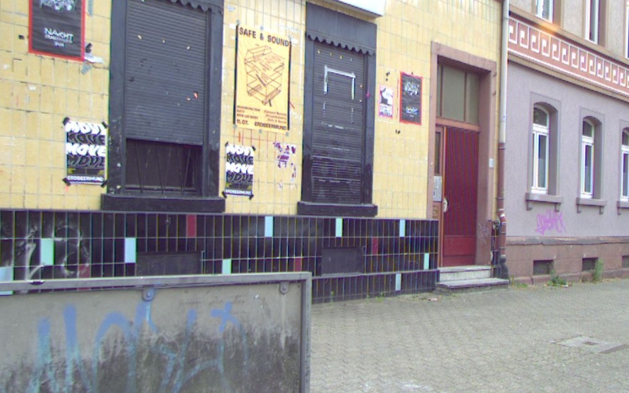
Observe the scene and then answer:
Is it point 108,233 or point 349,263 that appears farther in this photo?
point 349,263

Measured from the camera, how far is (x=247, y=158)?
7.98 m

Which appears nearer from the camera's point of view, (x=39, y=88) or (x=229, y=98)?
(x=39, y=88)

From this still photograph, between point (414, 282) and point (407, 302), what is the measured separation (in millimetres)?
940

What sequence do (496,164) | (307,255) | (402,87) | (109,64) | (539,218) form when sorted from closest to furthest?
(109,64) < (307,255) < (402,87) < (496,164) < (539,218)

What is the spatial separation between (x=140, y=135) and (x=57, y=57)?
43.7 inches

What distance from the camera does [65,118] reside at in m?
6.48

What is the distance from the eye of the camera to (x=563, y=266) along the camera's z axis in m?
13.6

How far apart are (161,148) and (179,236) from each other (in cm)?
100

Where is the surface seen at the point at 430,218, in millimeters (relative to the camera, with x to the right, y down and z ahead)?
(1818, 340, 10366)

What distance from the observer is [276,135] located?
834cm

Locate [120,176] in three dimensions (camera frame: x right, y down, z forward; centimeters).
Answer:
(-202, -20, 684)

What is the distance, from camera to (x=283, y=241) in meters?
8.29

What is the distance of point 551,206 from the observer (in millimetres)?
13289

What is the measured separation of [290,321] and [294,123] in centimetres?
262

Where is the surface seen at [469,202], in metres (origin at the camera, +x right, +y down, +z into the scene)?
(2.73, 0.11, 11.61)

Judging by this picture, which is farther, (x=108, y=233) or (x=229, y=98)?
(x=229, y=98)

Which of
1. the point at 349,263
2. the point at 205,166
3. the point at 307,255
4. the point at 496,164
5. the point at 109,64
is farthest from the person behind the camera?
the point at 496,164

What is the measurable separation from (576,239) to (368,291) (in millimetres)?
6696

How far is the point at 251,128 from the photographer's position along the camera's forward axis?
26.4ft

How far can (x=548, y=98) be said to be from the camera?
43.4 feet

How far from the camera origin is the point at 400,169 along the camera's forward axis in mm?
10039

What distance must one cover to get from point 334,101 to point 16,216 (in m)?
4.52
